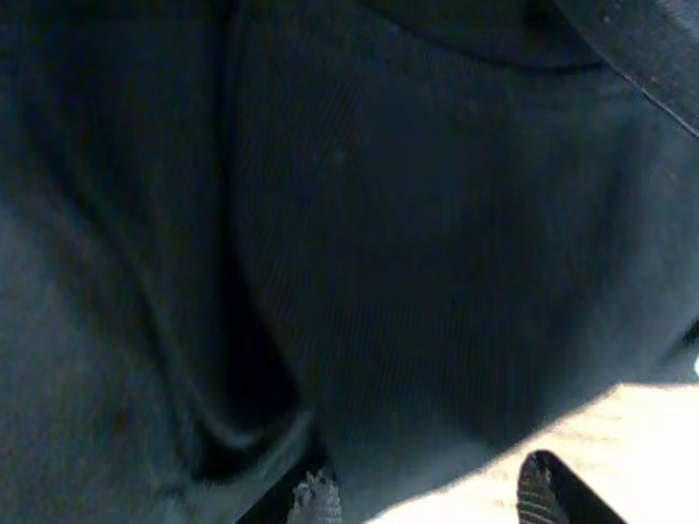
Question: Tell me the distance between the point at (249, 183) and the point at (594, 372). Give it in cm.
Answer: around 7.5cm

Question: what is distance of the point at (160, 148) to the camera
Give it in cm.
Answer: around 9.8cm

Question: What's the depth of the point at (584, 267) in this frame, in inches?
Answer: around 4.1in

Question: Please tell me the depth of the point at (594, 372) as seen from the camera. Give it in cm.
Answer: around 10.8cm

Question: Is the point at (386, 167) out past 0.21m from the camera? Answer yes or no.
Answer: no

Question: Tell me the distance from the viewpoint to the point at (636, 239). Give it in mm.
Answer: around 105mm

